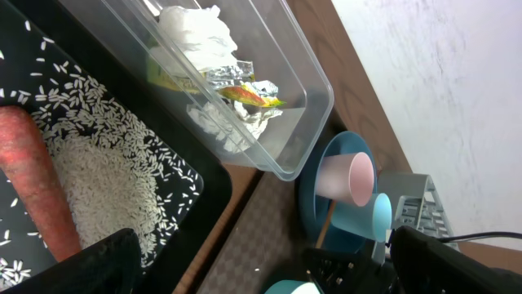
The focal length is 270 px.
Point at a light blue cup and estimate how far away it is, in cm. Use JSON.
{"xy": [364, 220], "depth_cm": 39.8}
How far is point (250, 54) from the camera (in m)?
0.315
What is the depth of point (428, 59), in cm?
50.5
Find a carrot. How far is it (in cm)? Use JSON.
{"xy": [26, 162], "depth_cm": 17.4}
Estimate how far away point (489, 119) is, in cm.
55.0
